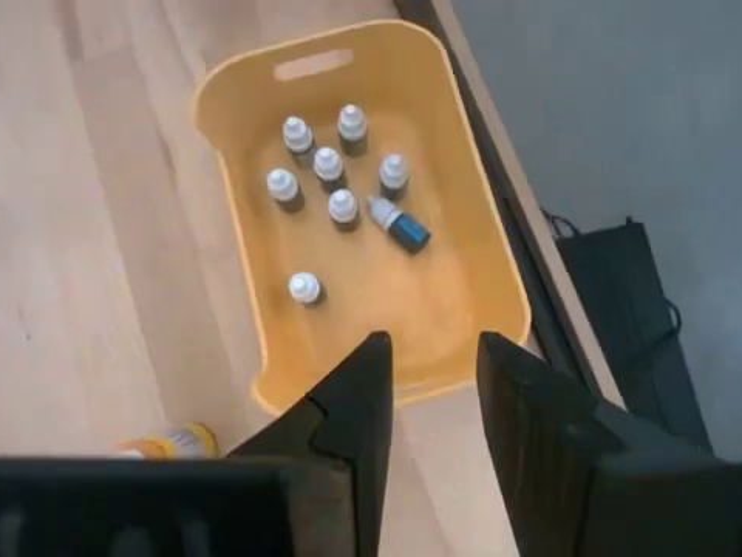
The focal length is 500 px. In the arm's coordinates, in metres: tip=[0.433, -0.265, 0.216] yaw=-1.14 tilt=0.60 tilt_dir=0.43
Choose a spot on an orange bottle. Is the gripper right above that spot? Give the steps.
Orange bottle: pixel (170, 443)
Spot straight below the gripper: (398, 382)
Error right in the image: about -0.121 m
Error up in the image: about -0.033 m
Image right, in the arm's axes = (cos(yaw), sin(yaw)) = (cos(-1.14), sin(-1.14)) = (0.418, -0.909)
Image up, in the arm's axes = (-sin(yaw), cos(yaw)) = (0.909, 0.418)
Move = error right * image right + error up * image up = -0.121 * (0.418, -0.909) + (-0.033) * (0.909, 0.418) = (-0.081, 0.096) m
Target = tip + move = (0.433, -0.265) + (-0.081, 0.096) = (0.352, -0.169) m
Length of the move = sqrt((-0.081)^2 + 0.096^2) = 0.126 m
Lined up (within 0.02 m)? 0.126 >= 0.02, so no
